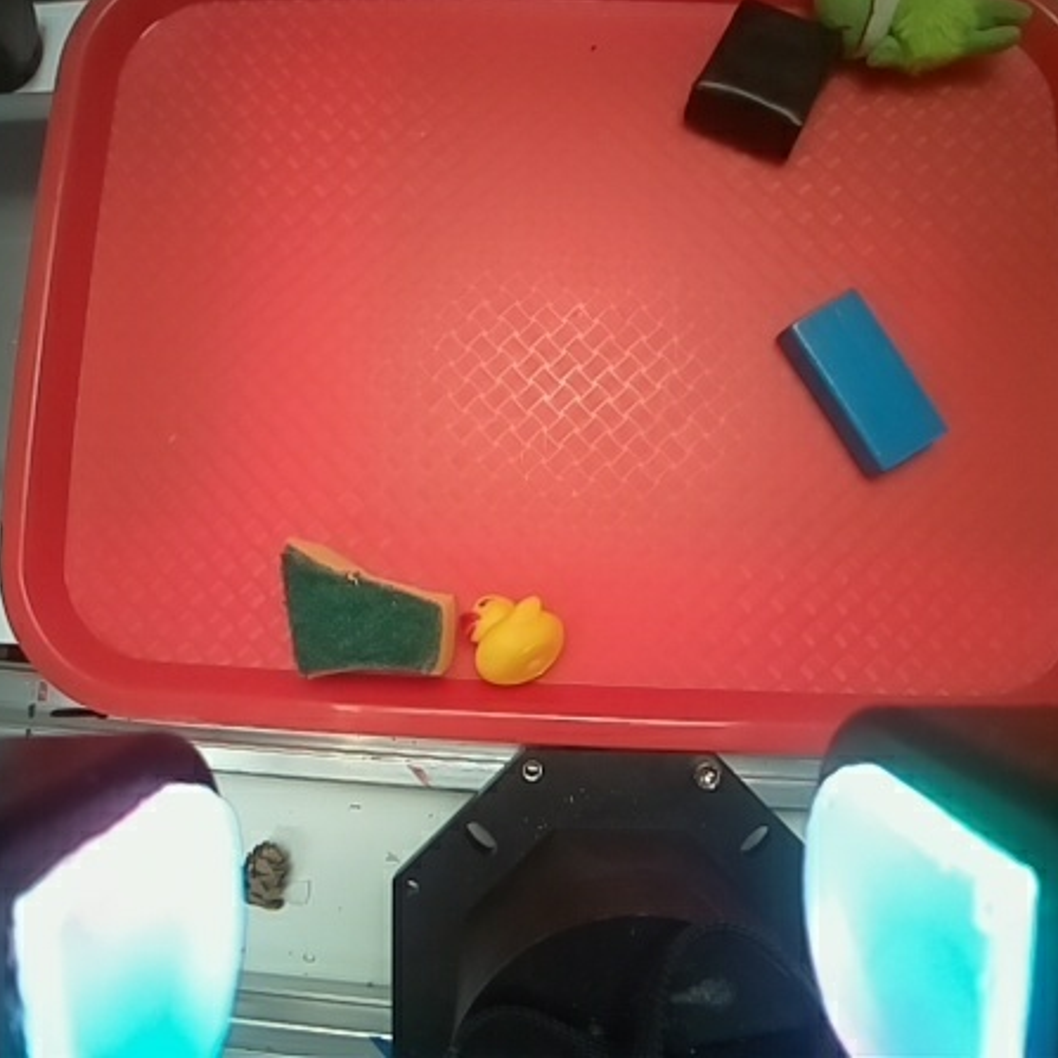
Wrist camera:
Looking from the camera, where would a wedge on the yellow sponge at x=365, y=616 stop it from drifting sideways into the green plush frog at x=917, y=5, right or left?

Right

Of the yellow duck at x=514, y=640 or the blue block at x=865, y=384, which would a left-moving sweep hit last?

The yellow duck

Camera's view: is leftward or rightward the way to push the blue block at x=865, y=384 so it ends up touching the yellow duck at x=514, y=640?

Leftward

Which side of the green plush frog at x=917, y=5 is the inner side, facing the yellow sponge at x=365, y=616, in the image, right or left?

Left

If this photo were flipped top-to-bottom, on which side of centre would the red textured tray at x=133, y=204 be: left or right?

Left

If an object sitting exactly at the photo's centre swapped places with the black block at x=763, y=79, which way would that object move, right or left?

Right

